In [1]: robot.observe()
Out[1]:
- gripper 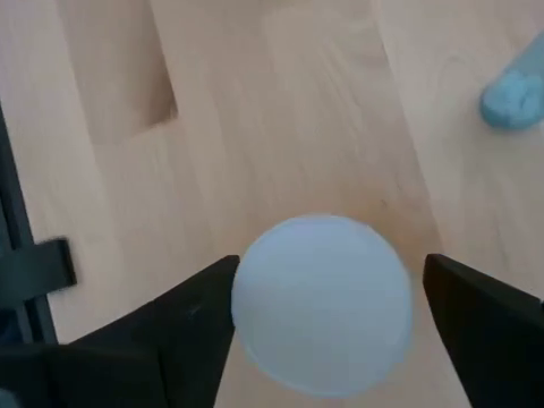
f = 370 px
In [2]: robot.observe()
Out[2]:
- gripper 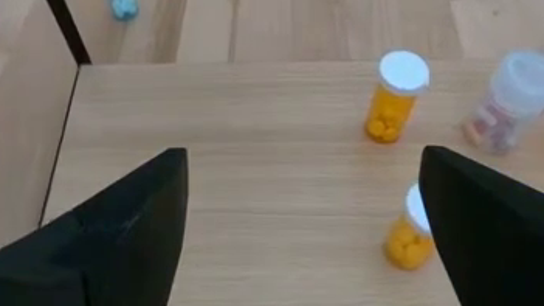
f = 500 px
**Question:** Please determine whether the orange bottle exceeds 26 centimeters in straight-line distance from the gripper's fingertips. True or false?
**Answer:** False

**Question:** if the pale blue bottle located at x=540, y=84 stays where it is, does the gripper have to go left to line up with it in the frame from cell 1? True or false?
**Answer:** False

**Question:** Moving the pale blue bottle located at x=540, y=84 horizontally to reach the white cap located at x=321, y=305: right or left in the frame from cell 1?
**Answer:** Left

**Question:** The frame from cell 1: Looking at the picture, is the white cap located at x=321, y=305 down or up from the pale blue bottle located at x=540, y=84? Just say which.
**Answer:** Down

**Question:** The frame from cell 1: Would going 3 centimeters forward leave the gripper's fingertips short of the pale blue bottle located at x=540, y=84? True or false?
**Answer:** False

